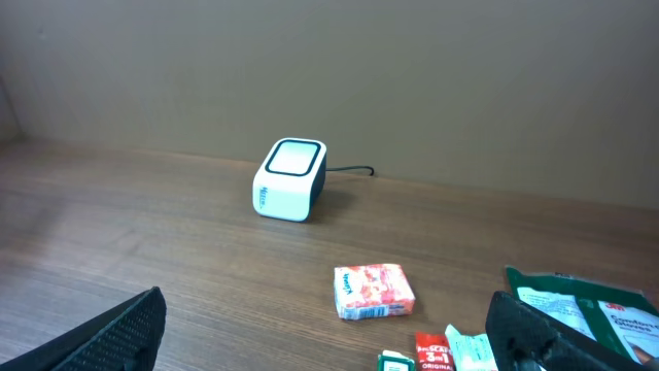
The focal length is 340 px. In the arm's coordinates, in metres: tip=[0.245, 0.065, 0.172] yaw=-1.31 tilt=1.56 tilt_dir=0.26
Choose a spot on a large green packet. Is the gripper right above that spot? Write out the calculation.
Large green packet: at (610, 312)
Where the gripper would land: below the picture
Gap right in the picture ≈ 0.276 m
Gap up in the picture ≈ 0.170 m
Picture right, in the arm's axes = (cos(yaw), sin(yaw)) = (cos(-1.31), sin(-1.31)) = (0.258, -0.966)
Picture up, in the arm's axes = (-sin(yaw), cos(yaw)) = (0.966, 0.258)
Move = gap right × picture right + gap up × picture up = 0.276 × (0.258, -0.966) + 0.170 × (0.966, 0.258) = (0.235, -0.223) m
New position = tip + move = (0.245, 0.065) + (0.235, -0.223) = (0.480, -0.158) m
Distance to move = √(0.235² + (-0.223)²) = 0.324 m
Lined up (within 0.02 m)? 0.324 ≥ 0.02, so no
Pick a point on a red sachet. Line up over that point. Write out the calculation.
Red sachet: at (434, 349)
Where the gripper would land: below the picture
Gap right in the picture ≈ 0.096 m
Gap up in the picture ≈ 0.131 m
Picture right, in the arm's axes = (cos(yaw), sin(yaw)) = (cos(-1.31), sin(-1.31)) = (0.258, -0.966)
Picture up, in the arm's axes = (-sin(yaw), cos(yaw)) = (0.966, 0.258)
Move = gap right × picture right + gap up × picture up = 0.096 × (0.258, -0.966) + 0.131 × (0.966, 0.258) = (0.151, -0.059) m
New position = tip + move = (0.245, 0.065) + (0.151, -0.059) = (0.396, 0.006) m
Distance to move = √(0.151² + (-0.059)²) = 0.162 m
Lined up to begin with (within 0.02 m)? 0.162 ≥ 0.02, so no
